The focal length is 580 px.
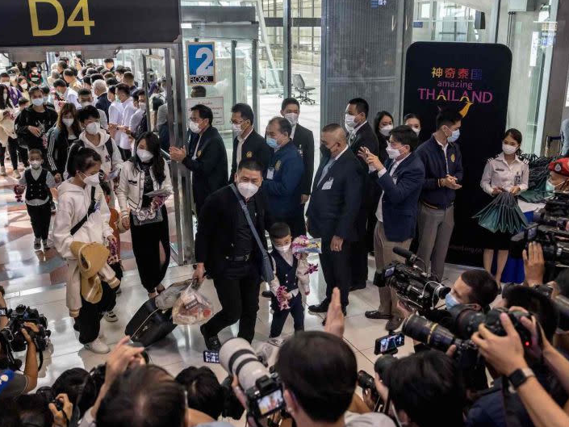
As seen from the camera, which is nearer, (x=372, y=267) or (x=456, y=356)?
(x=456, y=356)

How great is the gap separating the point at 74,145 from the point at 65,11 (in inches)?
49.7

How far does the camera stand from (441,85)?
18.2 ft

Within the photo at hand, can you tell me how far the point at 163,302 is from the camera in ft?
13.8

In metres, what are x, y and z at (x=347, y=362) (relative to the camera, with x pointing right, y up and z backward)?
(0.19, -0.45, -1.75)

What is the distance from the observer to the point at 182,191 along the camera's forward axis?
5.92 m

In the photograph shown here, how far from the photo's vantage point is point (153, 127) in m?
7.63

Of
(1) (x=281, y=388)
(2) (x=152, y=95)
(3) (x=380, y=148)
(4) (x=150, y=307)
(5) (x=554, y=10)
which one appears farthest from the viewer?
(2) (x=152, y=95)

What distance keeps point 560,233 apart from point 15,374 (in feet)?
9.50

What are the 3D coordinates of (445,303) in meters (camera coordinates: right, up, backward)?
(0.81, -0.45, -2.91)

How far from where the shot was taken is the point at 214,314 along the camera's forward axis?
15.8ft

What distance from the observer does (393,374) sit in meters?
1.91

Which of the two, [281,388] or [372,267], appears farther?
[372,267]

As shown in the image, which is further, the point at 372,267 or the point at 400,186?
the point at 372,267

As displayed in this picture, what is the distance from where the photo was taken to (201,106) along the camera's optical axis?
5.41m

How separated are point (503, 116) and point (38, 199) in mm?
4617

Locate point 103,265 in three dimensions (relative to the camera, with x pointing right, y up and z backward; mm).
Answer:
(-1287, -374, -4164)

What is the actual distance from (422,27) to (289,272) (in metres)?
4.87

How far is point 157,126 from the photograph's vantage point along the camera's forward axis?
7280 millimetres

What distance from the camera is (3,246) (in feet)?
21.6

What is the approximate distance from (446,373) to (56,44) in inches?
161

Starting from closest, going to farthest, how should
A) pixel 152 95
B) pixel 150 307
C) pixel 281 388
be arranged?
pixel 281 388
pixel 150 307
pixel 152 95

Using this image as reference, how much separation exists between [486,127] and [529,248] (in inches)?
103
